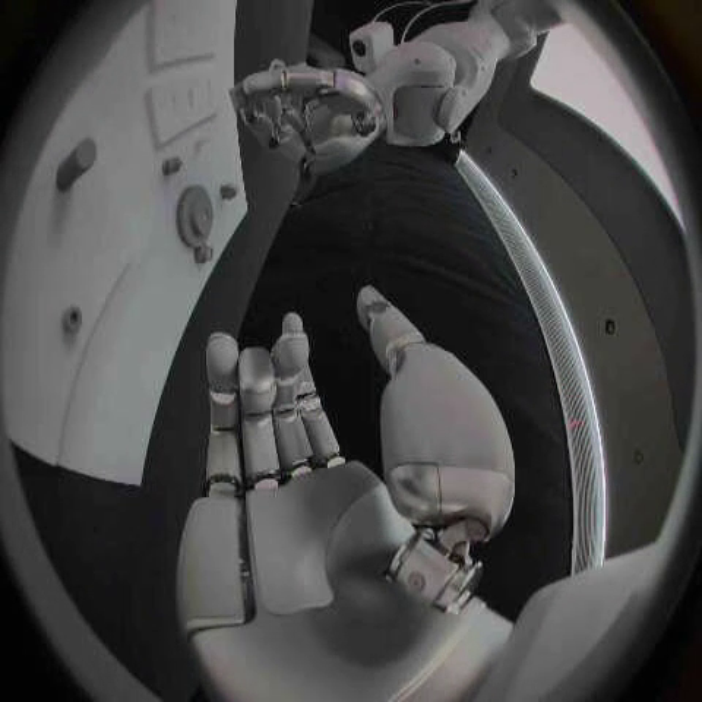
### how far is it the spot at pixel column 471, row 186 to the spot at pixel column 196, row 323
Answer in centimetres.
approx 278.5 cm

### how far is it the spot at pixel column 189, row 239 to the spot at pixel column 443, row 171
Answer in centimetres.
approx 261.4 cm

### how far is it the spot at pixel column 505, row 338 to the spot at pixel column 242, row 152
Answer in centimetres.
approx 129.2 cm

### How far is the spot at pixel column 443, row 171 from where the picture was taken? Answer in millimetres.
Maybe 1782 mm.

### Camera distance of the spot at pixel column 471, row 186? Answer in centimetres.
Roughly 177.5 cm.

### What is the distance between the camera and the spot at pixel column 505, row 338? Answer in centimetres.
It's about 91.0 cm away.

